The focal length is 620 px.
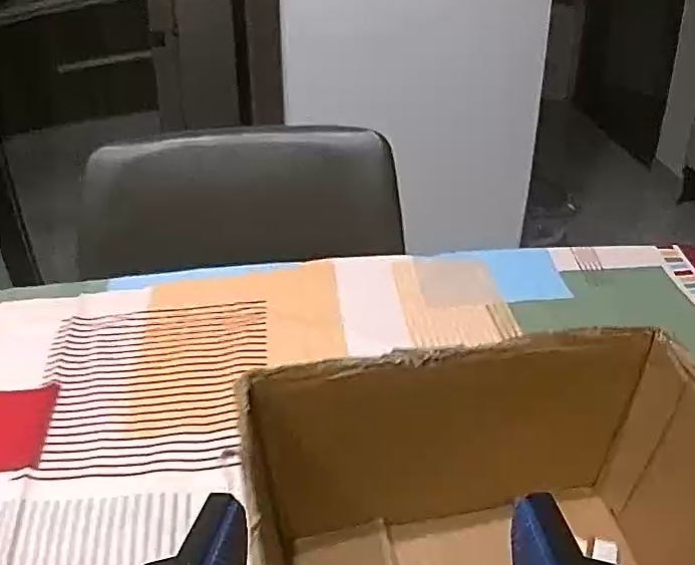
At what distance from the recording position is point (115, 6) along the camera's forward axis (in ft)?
9.364

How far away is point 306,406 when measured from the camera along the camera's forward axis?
0.301 meters

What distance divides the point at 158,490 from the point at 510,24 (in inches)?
48.52

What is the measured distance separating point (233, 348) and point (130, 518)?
0.189 metres

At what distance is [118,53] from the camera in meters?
2.994

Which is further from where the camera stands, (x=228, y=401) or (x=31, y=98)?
(x=31, y=98)

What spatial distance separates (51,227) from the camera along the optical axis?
2.234m

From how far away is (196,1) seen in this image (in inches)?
53.03

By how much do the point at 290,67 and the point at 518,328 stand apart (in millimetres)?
936

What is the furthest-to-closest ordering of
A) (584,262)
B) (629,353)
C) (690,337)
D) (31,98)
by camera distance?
(31,98), (584,262), (690,337), (629,353)

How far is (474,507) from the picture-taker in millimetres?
380

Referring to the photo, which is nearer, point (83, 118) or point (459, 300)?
point (459, 300)

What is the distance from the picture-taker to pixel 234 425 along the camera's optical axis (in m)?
0.465

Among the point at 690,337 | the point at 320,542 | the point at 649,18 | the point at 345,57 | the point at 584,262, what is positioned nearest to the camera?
the point at 320,542

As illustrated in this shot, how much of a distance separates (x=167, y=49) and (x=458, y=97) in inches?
29.34

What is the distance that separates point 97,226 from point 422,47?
2.898 feet

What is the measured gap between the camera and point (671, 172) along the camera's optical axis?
252.3 cm

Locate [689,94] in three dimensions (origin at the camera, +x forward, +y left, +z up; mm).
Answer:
(2304, -1461, 855)

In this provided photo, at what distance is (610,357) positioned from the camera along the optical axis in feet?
1.044

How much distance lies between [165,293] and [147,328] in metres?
0.056

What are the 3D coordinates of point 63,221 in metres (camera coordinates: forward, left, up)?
(2.278, 1.130, 0.265)

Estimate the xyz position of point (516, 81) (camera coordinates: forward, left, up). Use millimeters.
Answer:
(1354, -388, 476)

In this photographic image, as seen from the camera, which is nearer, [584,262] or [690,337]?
[690,337]
